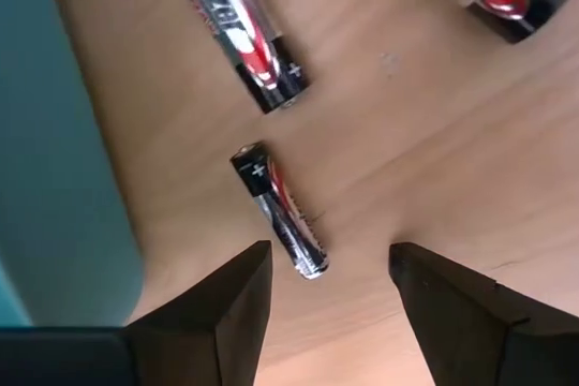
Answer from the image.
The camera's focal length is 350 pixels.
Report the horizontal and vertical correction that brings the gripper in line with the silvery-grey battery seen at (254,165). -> Left: 0.9 inches and up: 1.2 inches
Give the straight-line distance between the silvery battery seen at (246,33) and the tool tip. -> 2.7 inches
